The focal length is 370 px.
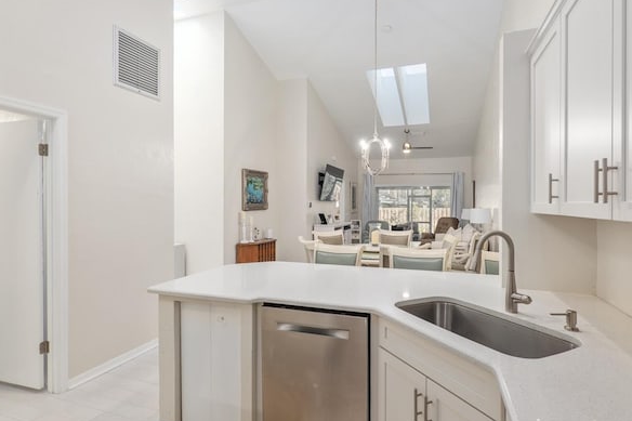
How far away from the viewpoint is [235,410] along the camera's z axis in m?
1.95

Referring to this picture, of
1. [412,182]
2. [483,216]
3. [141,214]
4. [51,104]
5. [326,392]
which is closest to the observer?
[326,392]

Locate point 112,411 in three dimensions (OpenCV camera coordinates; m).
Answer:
(-1.33, 1.31, 2.41)

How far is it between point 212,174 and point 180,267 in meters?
1.36

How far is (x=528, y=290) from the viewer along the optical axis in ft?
6.36

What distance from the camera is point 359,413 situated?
172 centimetres

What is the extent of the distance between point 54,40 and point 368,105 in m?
5.94

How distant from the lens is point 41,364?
8.72 feet

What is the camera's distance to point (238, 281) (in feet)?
7.24

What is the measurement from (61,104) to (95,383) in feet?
6.84

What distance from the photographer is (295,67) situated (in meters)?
6.50

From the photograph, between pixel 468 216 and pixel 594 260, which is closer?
pixel 594 260

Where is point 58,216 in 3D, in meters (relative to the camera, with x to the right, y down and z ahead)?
(-1.84, 0.05, 2.64)

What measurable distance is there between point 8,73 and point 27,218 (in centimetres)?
99

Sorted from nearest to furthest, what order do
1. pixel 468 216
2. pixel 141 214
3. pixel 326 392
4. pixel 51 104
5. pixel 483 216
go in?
pixel 326 392
pixel 51 104
pixel 141 214
pixel 483 216
pixel 468 216

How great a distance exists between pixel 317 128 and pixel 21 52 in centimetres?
532

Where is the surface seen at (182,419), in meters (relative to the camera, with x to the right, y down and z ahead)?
(-0.75, 1.17, 2.07)

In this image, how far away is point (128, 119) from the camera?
323cm

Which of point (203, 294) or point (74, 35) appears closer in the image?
point (203, 294)

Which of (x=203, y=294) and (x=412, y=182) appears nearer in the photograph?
(x=203, y=294)

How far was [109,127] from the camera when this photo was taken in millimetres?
3057

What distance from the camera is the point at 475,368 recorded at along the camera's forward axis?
1176 millimetres

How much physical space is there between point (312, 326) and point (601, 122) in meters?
1.41
